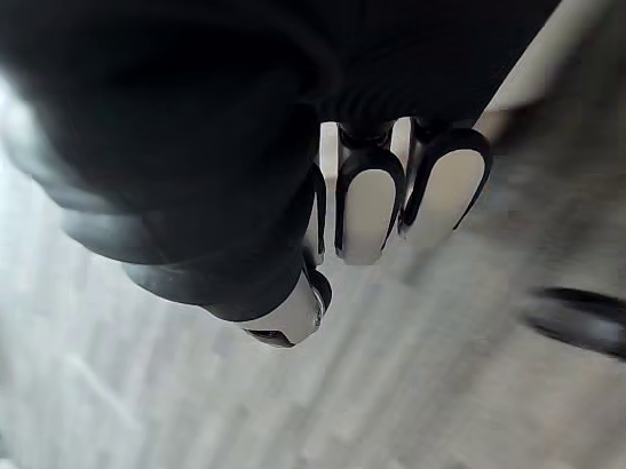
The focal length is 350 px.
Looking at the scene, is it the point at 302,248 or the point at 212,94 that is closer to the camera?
the point at 212,94

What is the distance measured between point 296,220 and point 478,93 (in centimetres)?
5.5

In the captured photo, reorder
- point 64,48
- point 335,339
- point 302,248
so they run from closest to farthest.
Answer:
point 64,48, point 302,248, point 335,339

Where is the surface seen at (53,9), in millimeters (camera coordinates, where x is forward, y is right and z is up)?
(36, -26, 23)

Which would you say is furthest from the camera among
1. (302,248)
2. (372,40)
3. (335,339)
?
(335,339)

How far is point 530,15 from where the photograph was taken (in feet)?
0.221

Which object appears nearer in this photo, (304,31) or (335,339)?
(304,31)

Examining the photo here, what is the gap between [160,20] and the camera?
0.133 ft

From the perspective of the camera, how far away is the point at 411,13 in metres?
0.061

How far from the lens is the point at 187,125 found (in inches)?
1.85

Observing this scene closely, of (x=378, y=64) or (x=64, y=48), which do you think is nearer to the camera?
(x=64, y=48)

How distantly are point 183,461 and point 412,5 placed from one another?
43.51 inches

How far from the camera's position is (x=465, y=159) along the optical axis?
0.095 metres

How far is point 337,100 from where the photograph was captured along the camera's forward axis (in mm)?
74

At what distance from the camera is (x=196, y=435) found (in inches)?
33.81

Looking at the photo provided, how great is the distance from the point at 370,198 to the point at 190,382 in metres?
0.888

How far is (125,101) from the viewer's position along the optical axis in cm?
4.3

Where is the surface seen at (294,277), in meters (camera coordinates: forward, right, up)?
(0.092, -0.005, -0.012)

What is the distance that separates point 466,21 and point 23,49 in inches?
2.70

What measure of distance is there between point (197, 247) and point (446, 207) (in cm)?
7.1

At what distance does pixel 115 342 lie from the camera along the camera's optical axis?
0.929 meters

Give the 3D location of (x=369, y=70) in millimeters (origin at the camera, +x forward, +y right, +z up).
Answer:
(69, 11, 32)

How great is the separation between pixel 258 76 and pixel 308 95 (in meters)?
0.015
